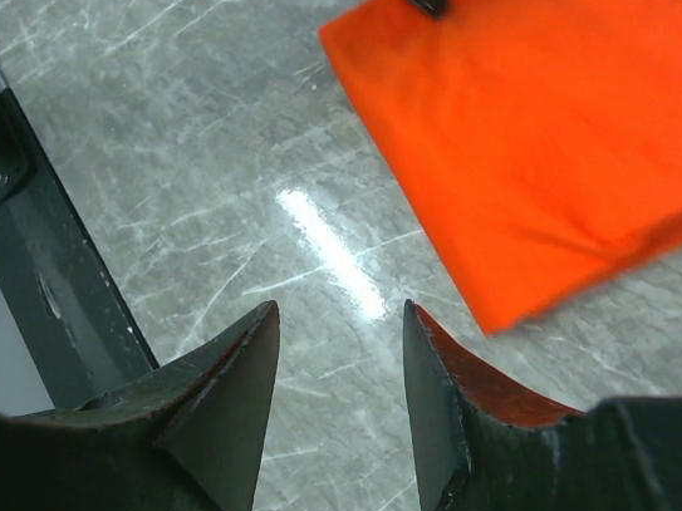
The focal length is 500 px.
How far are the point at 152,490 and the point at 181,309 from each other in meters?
0.38

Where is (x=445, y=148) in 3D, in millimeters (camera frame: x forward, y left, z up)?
(327, -70, 71)

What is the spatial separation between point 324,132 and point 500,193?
5.78 inches

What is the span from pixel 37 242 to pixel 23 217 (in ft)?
0.12

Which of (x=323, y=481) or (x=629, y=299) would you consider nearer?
(x=629, y=299)

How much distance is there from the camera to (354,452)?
34.9 centimetres

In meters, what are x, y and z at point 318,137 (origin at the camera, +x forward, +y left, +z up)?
(0.385, 0.017, 0.092)

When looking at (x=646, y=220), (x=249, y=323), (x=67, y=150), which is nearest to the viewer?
(x=249, y=323)

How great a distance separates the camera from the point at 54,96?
51.9cm

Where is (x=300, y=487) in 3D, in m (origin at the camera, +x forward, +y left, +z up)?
(0.364, 0.029, -0.171)

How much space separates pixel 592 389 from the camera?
0.958 feet

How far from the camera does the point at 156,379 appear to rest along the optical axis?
3.55 inches

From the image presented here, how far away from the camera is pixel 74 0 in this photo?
520 millimetres

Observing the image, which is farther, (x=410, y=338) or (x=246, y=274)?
(x=246, y=274)

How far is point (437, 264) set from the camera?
1.108ft

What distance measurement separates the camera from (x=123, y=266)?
456 millimetres

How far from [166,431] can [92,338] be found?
0.45 meters

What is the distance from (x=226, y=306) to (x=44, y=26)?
389 mm

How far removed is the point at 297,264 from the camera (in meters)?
0.38

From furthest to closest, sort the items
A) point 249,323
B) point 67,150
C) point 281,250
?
point 67,150
point 281,250
point 249,323

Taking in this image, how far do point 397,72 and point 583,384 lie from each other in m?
0.24

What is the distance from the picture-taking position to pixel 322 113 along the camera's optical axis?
385 mm
